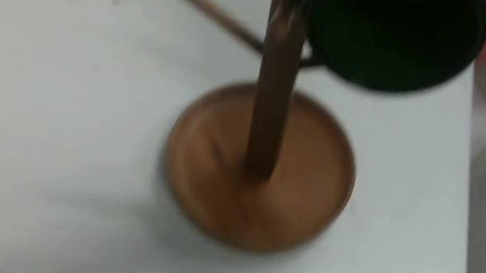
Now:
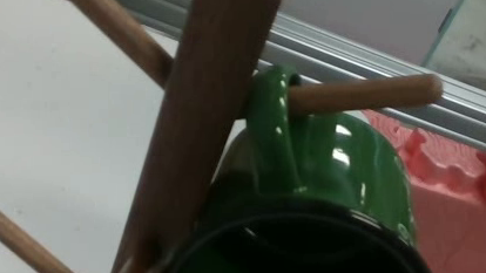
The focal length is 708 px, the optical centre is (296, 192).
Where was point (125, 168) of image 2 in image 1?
out of view
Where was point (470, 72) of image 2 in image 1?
out of view
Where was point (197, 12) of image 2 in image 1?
out of view
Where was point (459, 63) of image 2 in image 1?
out of view
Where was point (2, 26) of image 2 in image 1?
out of view
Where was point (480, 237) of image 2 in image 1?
out of view
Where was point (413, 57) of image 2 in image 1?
out of view
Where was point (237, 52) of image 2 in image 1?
out of view
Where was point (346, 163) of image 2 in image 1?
out of view
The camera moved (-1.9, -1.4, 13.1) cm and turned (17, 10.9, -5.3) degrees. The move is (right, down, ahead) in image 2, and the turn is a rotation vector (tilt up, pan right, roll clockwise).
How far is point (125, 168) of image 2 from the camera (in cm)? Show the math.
Match in image 1: out of view, so can't triangulate
Estimated depth ≈ 59.6 cm
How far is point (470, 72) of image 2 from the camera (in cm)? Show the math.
Match in image 1: out of view, so can't triangulate
Estimated depth ≈ 240.7 cm
